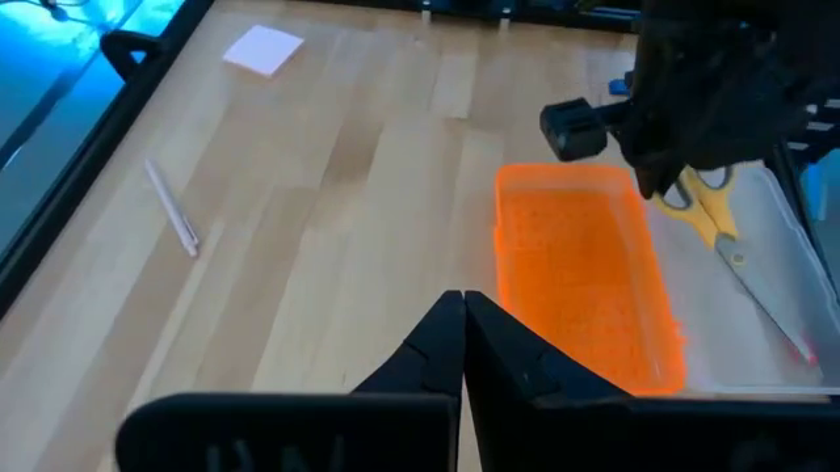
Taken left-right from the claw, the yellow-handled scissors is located 21.4 centimeters to the right.
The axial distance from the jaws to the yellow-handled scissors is 23.1 centimeters.
